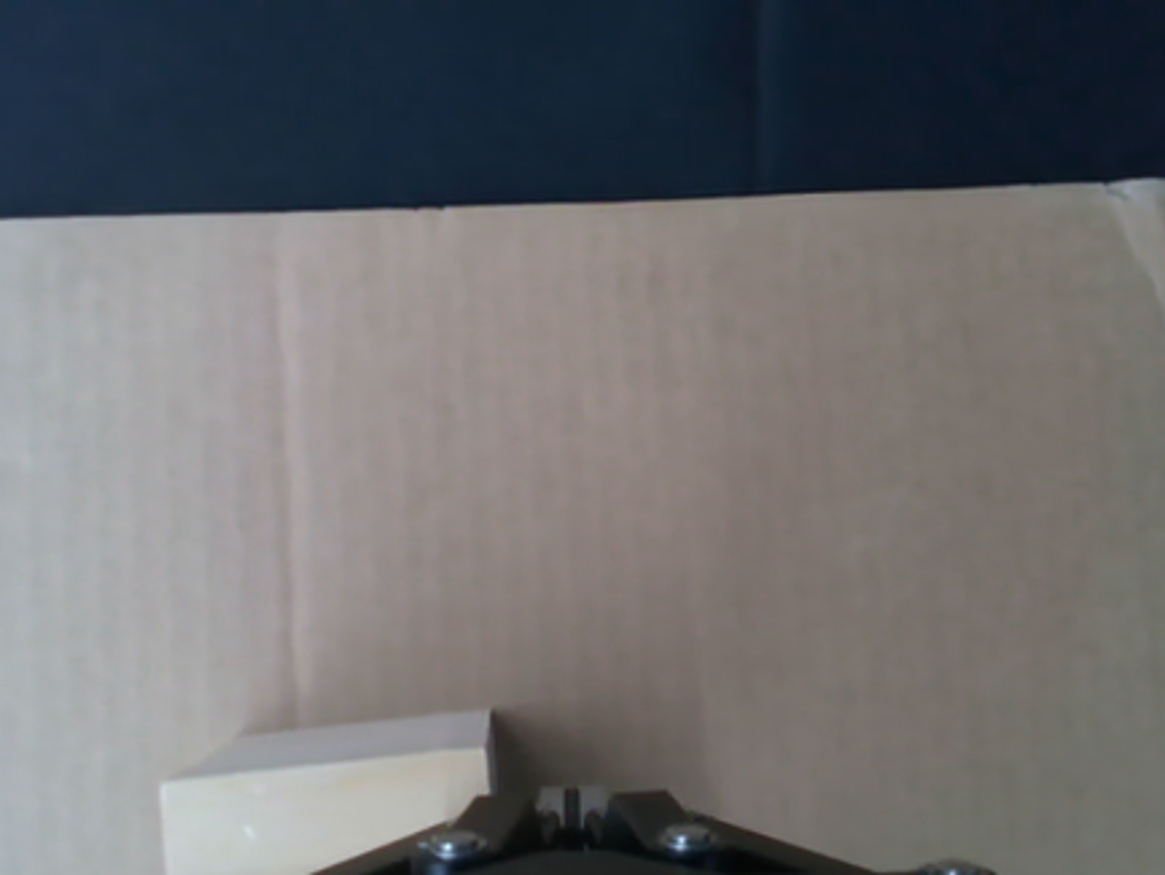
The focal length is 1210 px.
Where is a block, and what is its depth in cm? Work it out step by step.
Position in the image: (332, 790)
Edges: (162, 823), (493, 785)
Size in pixels = sqrt((493 - 162)**2 + (823 - 785)**2) = 333 px
Physical size ~ 6.1 cm
Distance from the camera = focal length * physical size / size in pixels = 1210 * 6.1 / 333 = 22.2 cm
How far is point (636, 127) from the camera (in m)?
0.306
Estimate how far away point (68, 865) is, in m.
0.279
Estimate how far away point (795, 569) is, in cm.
29.6
